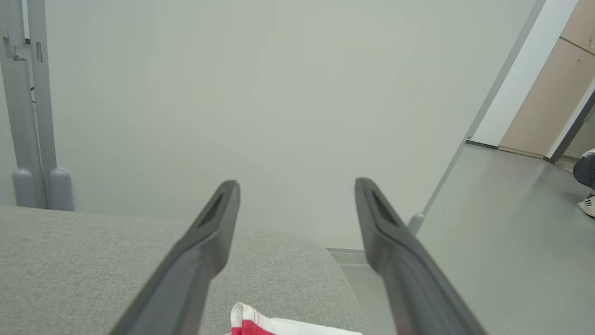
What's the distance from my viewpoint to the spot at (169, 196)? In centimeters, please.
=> 69.7 centimetres
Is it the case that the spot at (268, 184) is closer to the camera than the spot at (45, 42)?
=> no
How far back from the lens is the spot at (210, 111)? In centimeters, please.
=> 62.4 centimetres
